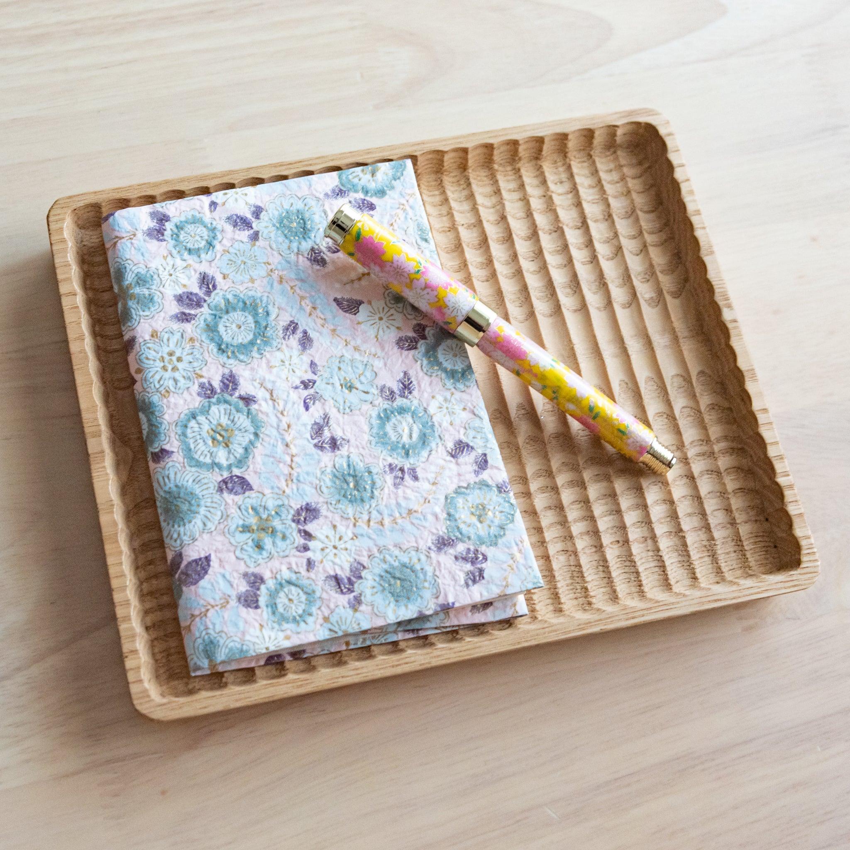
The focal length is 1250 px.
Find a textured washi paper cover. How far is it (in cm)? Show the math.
Location: (307, 428)
Opposite edges: (209, 195), (396, 636)
Size in pixels = √((396 - 209)² + (636 - 195)²) = 479 px
Real size ≈ 14.9 cm
Distance = focal length · real size / size in pixels = 1250 · 14.9 / 479 = 38.9 cm
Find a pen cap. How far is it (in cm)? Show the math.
Location: (404, 270)
Opposite edges: (333, 214), (484, 328)
Size in pixels = √((484 - 333)² + (328 - 214)²) = 189 px
Real size ≈ 6.0 cm
Distance = focal length · real size / size in pixels = 1250 · 6.0 / 189 = 39.7 cm
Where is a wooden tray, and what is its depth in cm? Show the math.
Location: (577, 502)
Opposite edges: (95, 467), (750, 365)
Size in pixels = √((750 - 95)² + (467 - 365)²) = 663 px
Real size ≈ 21.8 cm
Distance = focal length · real size / size in pixels = 1250 · 21.8 / 663 = 41.1 cm
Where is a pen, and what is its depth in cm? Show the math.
Location: (490, 334)
Opposite edges: (332, 217), (671, 467)
Size in pixels = √((671 - 332)² + (467 - 217)²) = 421 px
Real size ≈ 13.5 cm
Distance = focal length · real size / size in pixels = 1250 · 13.5 / 421 = 40.1 cm
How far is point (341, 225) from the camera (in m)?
0.395
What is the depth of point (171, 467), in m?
0.383
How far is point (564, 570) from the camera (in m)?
0.400
